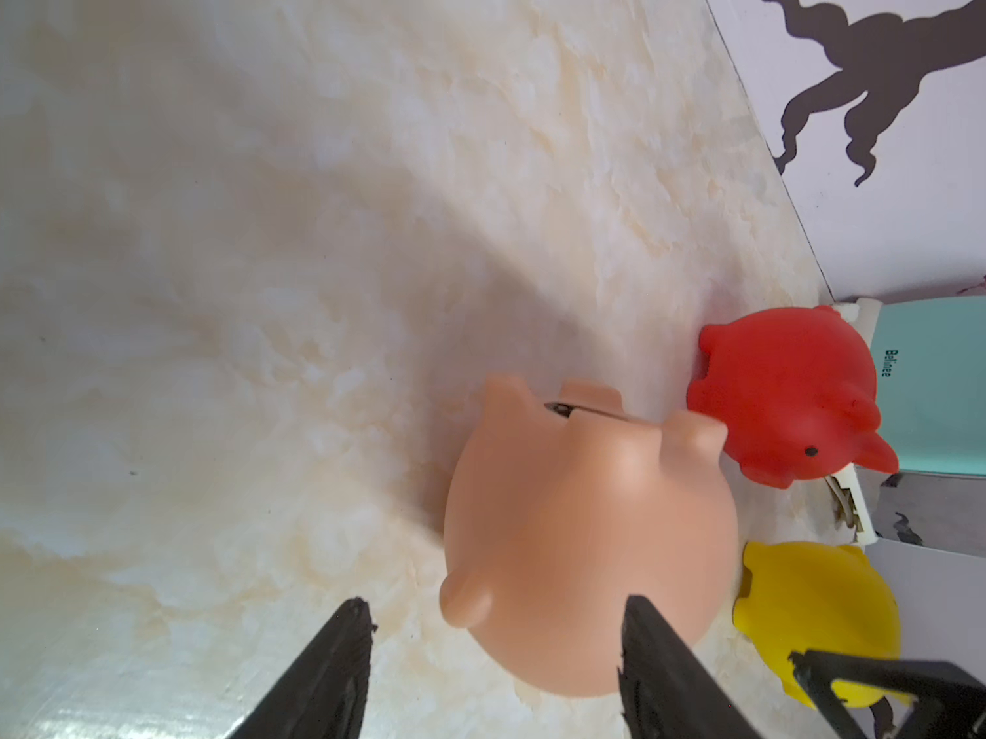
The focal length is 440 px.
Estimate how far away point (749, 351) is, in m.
0.30
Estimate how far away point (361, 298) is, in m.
0.17
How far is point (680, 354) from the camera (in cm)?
32.9
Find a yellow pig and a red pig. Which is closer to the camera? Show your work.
Yellow pig: pixel (811, 612), depth ≈ 33.9 cm
Red pig: pixel (789, 401), depth ≈ 27.5 cm
Depths: 27.5 < 33.9
Answer: red pig
